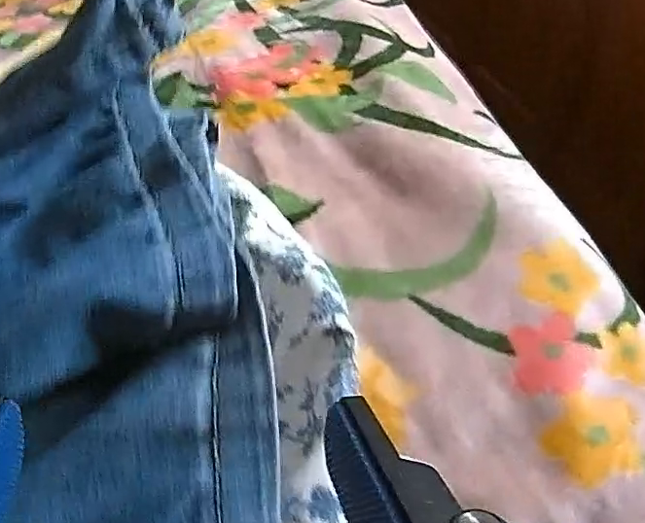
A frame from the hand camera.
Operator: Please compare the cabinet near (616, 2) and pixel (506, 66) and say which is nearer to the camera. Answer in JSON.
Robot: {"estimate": "cabinet near (616, 2)"}
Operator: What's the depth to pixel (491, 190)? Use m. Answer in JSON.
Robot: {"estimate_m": 0.695}
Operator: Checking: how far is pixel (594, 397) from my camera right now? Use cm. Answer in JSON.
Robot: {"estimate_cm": 52.8}
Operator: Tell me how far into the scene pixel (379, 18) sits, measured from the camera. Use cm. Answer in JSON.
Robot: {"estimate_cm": 96.3}
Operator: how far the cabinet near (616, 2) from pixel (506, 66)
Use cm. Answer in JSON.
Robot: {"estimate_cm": 41.7}
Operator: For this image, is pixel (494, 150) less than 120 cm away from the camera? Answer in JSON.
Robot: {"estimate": true}
